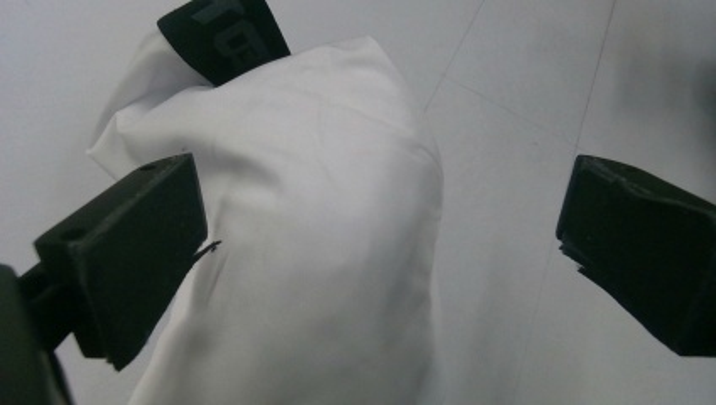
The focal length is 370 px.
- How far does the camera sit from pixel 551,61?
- 25.1 cm or so.
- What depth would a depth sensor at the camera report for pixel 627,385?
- Approximately 16.9 cm.
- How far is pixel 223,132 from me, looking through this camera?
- It's 10.6 cm away.
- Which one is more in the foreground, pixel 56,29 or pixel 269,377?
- Pixel 269,377 sits closer.
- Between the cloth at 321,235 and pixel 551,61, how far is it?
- Close to 23.7 cm.
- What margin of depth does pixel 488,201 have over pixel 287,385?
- Close to 10.8 cm.
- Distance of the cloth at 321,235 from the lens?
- Roughly 9.4 cm.
